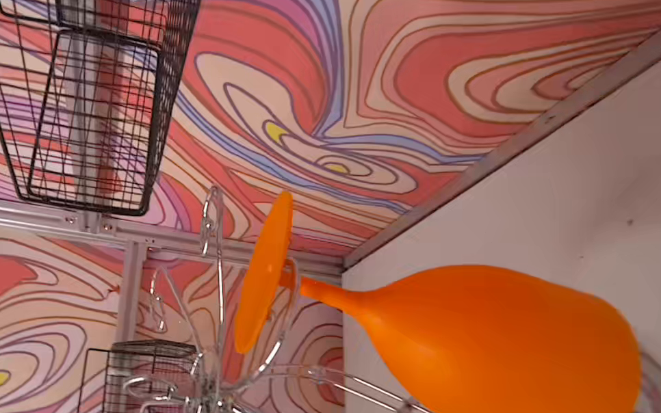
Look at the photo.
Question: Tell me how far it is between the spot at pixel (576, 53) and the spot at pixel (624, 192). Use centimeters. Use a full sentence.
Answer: The segment joining the spot at pixel (576, 53) and the spot at pixel (624, 192) has a length of 12.8 cm.

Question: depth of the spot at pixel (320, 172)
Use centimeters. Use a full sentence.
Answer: The camera depth at the spot at pixel (320, 172) is 65.0 cm.

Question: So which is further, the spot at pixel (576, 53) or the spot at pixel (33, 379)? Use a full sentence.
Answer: Of the spot at pixel (576, 53) and the spot at pixel (33, 379), the camera is farther from the spot at pixel (33, 379).

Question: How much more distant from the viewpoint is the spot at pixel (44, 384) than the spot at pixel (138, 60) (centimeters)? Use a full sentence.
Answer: The extra depth of the spot at pixel (44, 384) over the spot at pixel (138, 60) is 13.4 cm.

